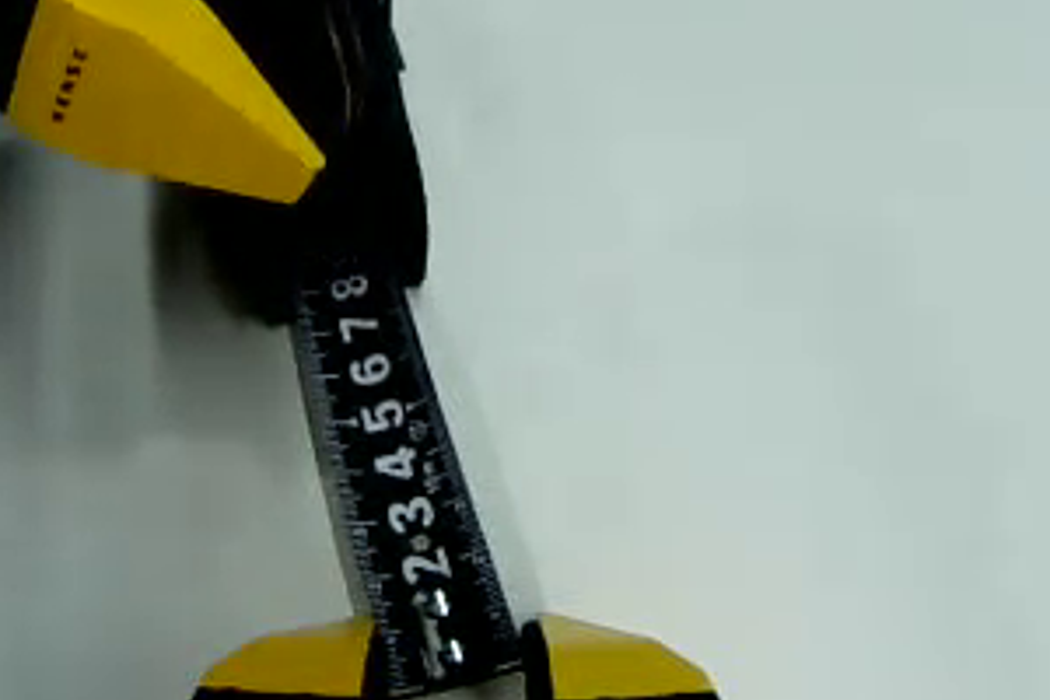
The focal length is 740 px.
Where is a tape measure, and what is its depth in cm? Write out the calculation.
Position in the image: (404, 516)
Edges: (331, 498), (457, 457)
Span in the image = √((457 - 331)² + (498 - 457)²) = 133 px
True span ≈ 2.3 cm
Depth = focal length × true span / span in the image = 740 × 2.3 / 133 = 12.8 cm
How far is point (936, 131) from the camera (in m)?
0.174
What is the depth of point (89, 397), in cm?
15.9
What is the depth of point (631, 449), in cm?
14.1
